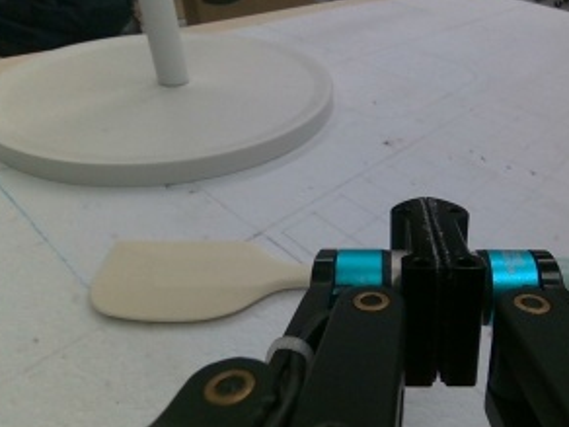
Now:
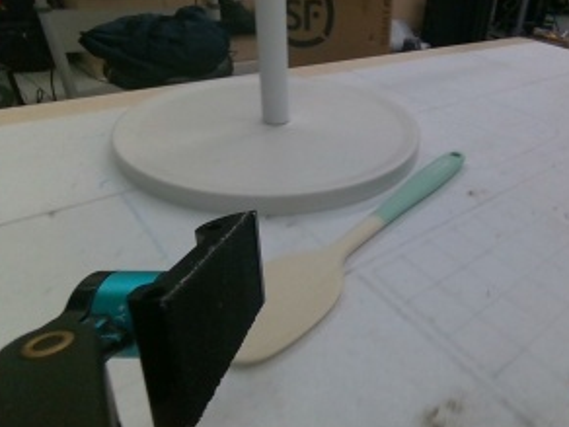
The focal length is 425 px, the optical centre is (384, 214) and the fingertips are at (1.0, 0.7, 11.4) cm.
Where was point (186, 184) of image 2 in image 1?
[66, 157]
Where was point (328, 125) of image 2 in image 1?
[232, 83]
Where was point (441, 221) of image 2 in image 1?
[355, 173]
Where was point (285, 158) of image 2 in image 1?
[184, 122]
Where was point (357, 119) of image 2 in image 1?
[265, 75]
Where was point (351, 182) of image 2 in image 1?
[257, 141]
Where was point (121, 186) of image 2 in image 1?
out of view
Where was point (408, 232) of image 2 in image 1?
[320, 188]
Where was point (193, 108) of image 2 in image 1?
[75, 73]
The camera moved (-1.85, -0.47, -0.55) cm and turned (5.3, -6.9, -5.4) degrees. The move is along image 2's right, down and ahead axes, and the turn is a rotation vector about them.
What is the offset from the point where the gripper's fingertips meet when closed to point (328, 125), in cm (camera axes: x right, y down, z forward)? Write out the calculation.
In image 1: (232, 83)
Lens distortion: small
Corrected for the turn = (232, 83) rotated by (-5.3, 6.9, 5.4) degrees = (301, 118)
Parallax in x = 301 − 328 = -27 px
Pixels from centre = 301 − 384 = -83 px
Depth = (focal length × move right − pixels from centre × move ahead) / parallax = (425 × (-1.85) − (-83) × (-0.55)) / (-27) = (-786.25 − 45.65) / (-27) = -831.9 / (-27) = 30.8 cm
Right of the camera = (x − centre x) × depth / focal length = (328 − 384) × 30.8 / 425 = -4.1 cm
Down from the camera = (y − centre y) × depth / focal length = (125 − 214) × 30.8 / 425 = -6.4 cm
Offset = (right, down, depth) − fingertips = (-4.1, -6.4, 30.8) − (1.0, 0.7, 11.4) = (-5.1, -7.1, 19.4) cm
Would closing now pinch that exact spot? no
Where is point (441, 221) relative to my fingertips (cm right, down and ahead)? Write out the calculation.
In image 1: (355, 173)
Lens distortion: small
Corrected for the turn = (355, 173) rotated by (-5.3, 6.9, 5.4) degrees = (408, 212)
Parallax in x = 408 − 441 = -33 px
Pixels from centre = 408 − 384 = 24 px
Depth = (focal length × move right − pixels from centre × move ahead) / parallax = (425 × (-1.85) − 24 × (-0.55)) / (-33) = (-786.25 − (-13.2)) / (-33) = -773.05 / (-33) = 23.4 cm
Right of the camera = (x − centre x) × depth / focal length = (441 − 384) × 23.4 / 425 = 3.1 cm
Down from the camera = (y − centre y) × depth / focal length = (221 − 214) × 23.4 / 425 = 0.4 cm
Offset = (right, down, depth) − fingertips = (3.1, 0.4, 23.4) − (1.0, 0.7, 11.4) = (2.1, -0.3, 12.0) cm
Would closing now pinch that exact spot? no
